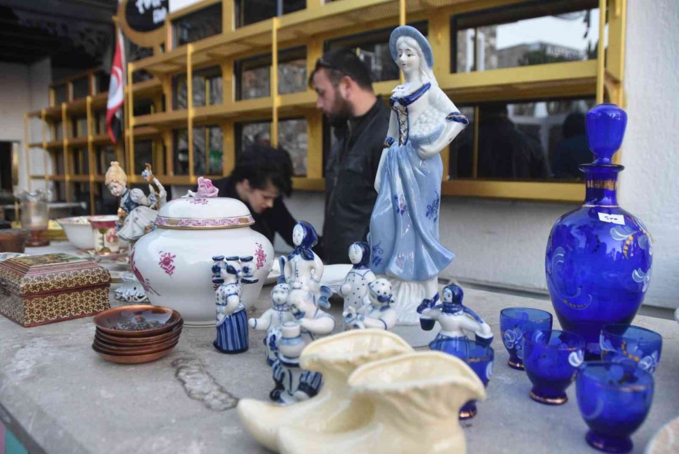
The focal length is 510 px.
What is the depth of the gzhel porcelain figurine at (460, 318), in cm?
78.3
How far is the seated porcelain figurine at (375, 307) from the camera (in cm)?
80.2
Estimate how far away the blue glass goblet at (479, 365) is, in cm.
73.7
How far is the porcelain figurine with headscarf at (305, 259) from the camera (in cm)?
90.0
